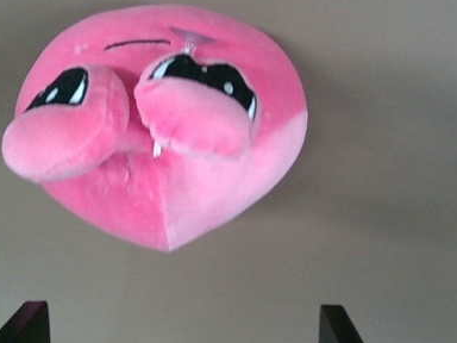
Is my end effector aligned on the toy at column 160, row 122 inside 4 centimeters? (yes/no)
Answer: No
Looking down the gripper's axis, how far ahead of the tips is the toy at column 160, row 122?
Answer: About 3.3 centimeters along the axis.
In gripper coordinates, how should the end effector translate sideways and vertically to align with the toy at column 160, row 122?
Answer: Move 1.3 centimeters left and 6.7 centimeters up.
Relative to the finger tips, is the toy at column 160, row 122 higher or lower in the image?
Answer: The toy at column 160, row 122 is higher in the image.
